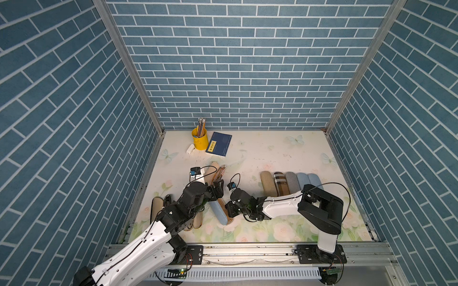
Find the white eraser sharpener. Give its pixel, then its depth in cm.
(191, 149), 108.5 cm
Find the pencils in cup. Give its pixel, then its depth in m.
(201, 120), 1.043 m
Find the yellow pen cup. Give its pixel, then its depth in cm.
(200, 143), 106.4 cm
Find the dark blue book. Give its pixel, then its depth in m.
(219, 143), 1.143 m
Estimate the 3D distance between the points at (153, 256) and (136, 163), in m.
0.557
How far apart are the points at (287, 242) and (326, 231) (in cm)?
35.7
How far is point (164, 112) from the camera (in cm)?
115.0
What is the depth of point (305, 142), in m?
1.171
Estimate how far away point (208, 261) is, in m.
0.735
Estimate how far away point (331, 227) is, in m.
0.462
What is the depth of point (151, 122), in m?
1.159
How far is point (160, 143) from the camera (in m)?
1.178
